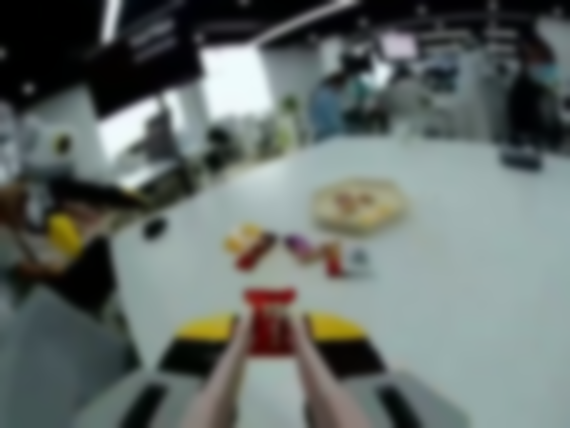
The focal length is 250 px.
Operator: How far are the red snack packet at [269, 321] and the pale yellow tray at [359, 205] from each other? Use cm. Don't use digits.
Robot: forty-three centimetres
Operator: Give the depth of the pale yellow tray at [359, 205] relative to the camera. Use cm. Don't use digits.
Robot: fifty-one centimetres
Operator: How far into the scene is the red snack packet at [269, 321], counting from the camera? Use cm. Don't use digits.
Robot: twelve centimetres
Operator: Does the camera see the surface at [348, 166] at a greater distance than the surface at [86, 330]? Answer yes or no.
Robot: yes
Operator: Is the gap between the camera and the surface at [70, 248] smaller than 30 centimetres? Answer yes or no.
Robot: yes
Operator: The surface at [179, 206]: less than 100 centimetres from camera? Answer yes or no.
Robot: yes
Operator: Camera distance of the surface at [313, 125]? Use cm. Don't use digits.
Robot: two hundred forty-nine centimetres
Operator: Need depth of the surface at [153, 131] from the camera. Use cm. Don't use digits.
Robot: one hundred one centimetres
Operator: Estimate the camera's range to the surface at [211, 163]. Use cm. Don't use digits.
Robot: two hundred forty-three centimetres
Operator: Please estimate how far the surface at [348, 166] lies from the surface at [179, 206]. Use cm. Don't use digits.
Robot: fifty-eight centimetres
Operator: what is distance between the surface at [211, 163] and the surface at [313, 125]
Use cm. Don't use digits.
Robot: one hundred fourteen centimetres
